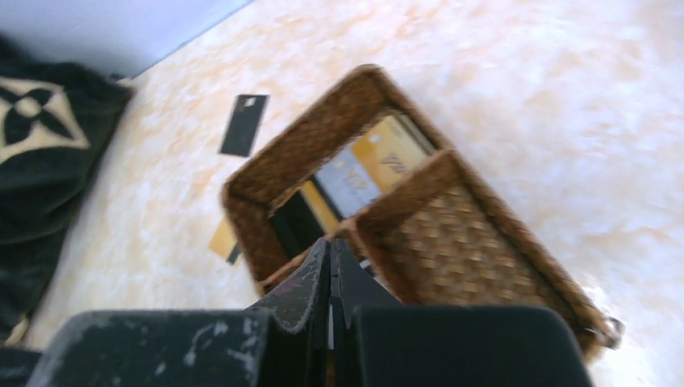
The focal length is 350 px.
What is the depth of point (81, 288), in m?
0.51
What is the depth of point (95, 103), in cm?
51.7
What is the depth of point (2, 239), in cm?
44.9
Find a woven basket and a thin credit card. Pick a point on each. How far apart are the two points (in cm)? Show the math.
Woven basket: pixel (445, 242), depth ≈ 30.8 cm
Thin credit card: pixel (250, 104), depth ≈ 45.4 cm
Offset across the image ≈ 26.5 cm
Depth offset = 45.4 - 30.8 = 14.6 cm
Total distance = sqrt(offset across the image^2 + depth offset^2) = sqrt(26.5^2 + 14.6^2) = 30.3 cm
